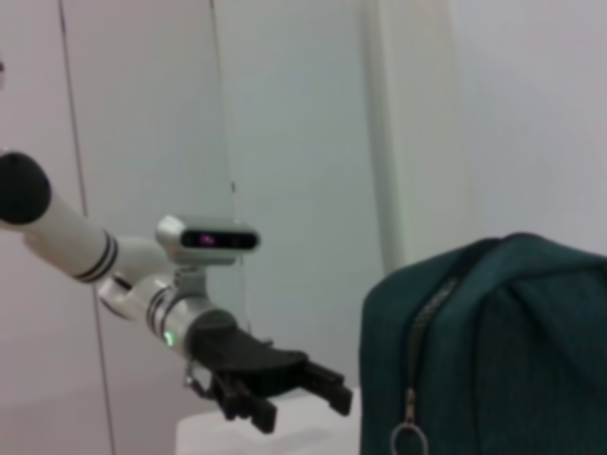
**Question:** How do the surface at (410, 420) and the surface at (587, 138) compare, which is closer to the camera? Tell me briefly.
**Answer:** The surface at (410, 420) is nearer.

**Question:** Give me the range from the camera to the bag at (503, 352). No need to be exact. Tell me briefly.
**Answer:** The camera is 37 cm from the bag at (503, 352).

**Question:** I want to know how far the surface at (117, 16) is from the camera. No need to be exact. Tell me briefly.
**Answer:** Estimated at 145 cm.

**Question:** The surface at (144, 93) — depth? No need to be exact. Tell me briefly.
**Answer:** Looks like 146 cm.

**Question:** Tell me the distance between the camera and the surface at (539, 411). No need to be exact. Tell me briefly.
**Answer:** 37 cm or so.

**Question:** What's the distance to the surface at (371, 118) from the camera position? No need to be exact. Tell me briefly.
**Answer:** Estimated at 143 cm.

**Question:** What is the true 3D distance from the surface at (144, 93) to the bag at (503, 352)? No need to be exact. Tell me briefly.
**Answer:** The distance is about 129 cm.

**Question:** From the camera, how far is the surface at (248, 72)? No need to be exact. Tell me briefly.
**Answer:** I'd estimate 145 cm.

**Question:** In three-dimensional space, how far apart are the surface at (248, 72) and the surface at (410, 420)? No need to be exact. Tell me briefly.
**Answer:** 120 cm or so.

